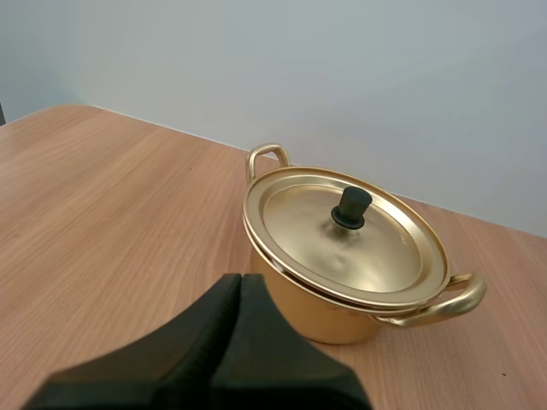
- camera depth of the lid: 25.2 cm
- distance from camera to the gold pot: 23.2 cm
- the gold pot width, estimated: 15.3 cm
